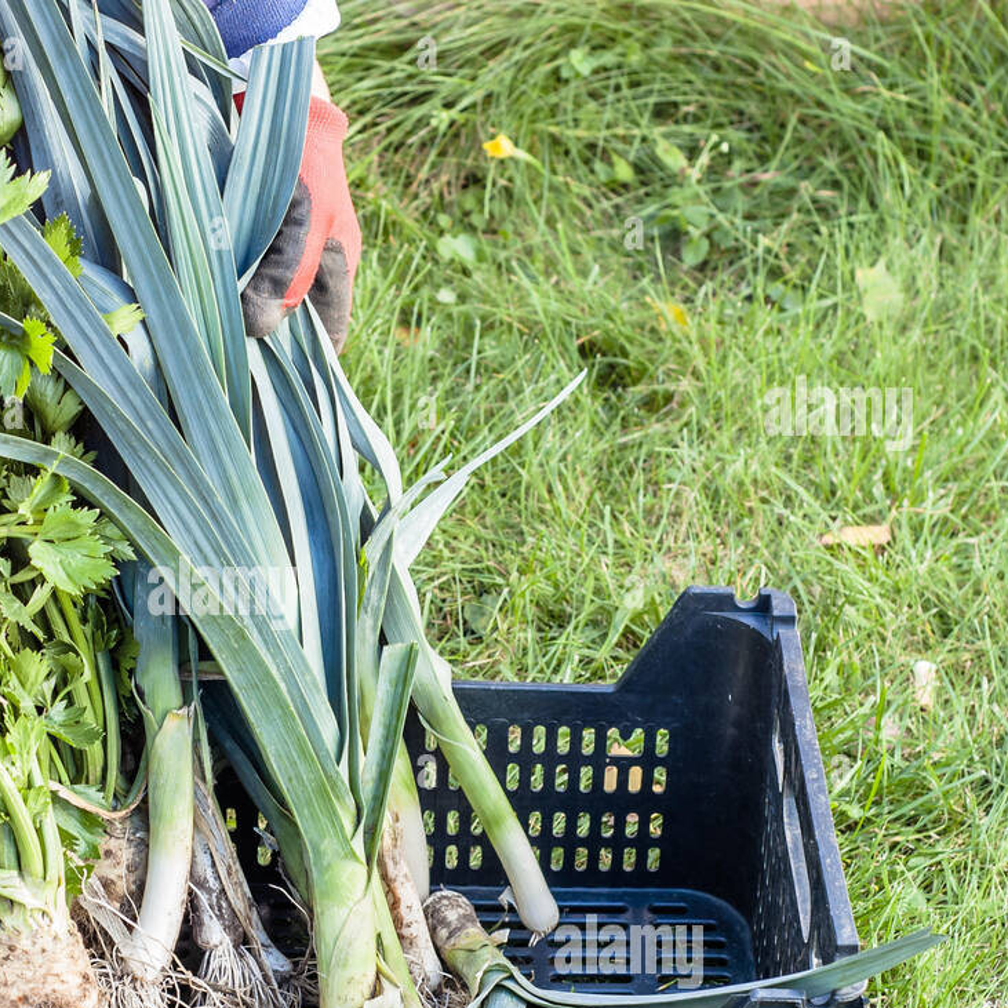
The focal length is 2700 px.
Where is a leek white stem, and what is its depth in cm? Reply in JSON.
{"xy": [163, 848], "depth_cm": 137.3}
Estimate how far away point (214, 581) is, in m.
1.324
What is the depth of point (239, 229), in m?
1.361
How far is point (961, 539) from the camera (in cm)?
187.7
